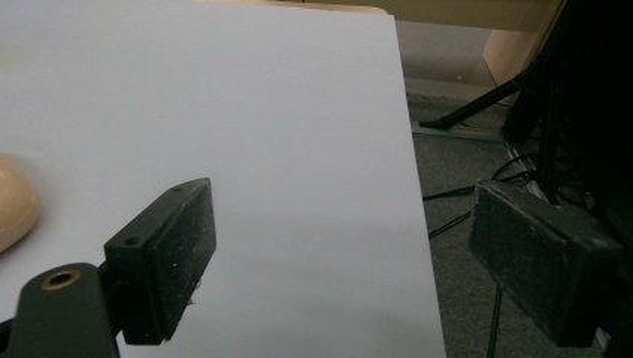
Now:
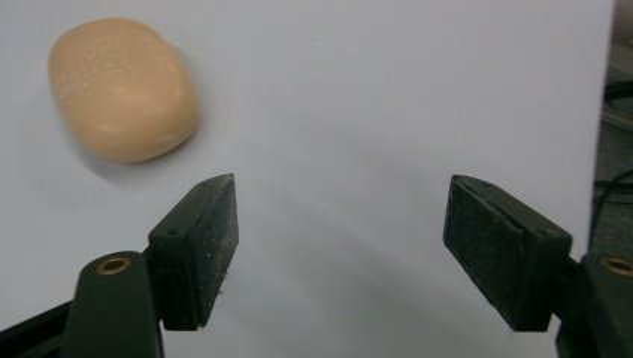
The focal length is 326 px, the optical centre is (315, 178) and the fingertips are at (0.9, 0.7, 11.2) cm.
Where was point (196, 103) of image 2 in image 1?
[32, 193]
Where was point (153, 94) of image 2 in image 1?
out of view
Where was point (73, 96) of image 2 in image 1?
out of view
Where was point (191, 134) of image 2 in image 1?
[34, 229]
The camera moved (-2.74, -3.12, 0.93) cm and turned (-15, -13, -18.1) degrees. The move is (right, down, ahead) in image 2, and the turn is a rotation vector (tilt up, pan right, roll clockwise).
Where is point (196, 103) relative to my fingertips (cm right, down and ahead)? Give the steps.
Match in image 1: (32, 193)
Lens distortion: small
With the camera's turn undone = (32, 193) rotated by (15, 13, 18.1) degrees = (151, 41)
Shift in y = 41 - 103 = -62 px
Pixels from centre = 41 - 178 = -137 px
Depth = (focal length * move down - pixels from centre * move ahead) / shift = (326 * (-3.12) - (-137) * 0.93) / (-62) = (-1017.12 - (-127.41)) / (-62) = -889.71 / (-62) = 14.4 cm
Right of the camera = (x - centre x) * depth / focal length = (196 - 315) * 14.4 / 326 = -5.3 cm
Down from the camera = (y - centre y) * depth / focal length = (103 - 178) * 14.4 / 326 = -3.3 cm
Offset = (right, down, depth) - fingertips = (-5.3, -3.3, 14.4) - (0.9, 0.7, 11.2) = (-6.2, -4.0, 3.2) cm
Would the fingertips close on that exact spot? no
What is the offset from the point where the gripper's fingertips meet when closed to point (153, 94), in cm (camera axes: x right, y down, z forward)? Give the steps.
Match in image 1: out of view, so can't triangulate
Depth ≈ 13.9 cm
Right of the camera = (x - centre x) * depth / focal length = (153 - 315) * 13.9 / 326 = -6.9 cm
Down from the camera = (y - centre y) * depth / focal length = (94 - 178) * 13.9 / 326 = -3.6 cm
Offset = (right, down, depth) - fingertips = (-6.9, -3.6, 13.9) - (0.9, 0.7, 11.2) = (-7.8, -4.3, 2.7) cm
Would the fingertips close on that exact spot? no
